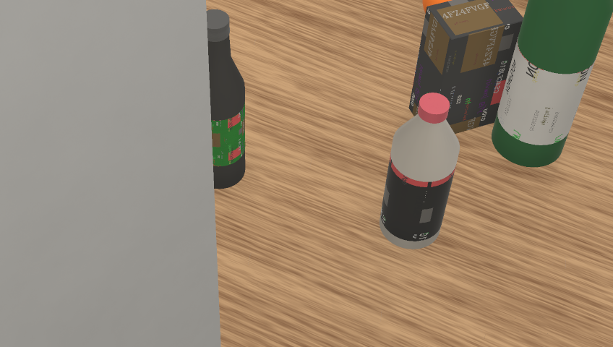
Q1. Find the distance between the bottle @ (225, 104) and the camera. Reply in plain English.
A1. About 103.4 cm.

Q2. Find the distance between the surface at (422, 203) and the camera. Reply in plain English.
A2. About 103.1 cm.

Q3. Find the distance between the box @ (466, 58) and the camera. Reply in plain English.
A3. About 110.9 cm.

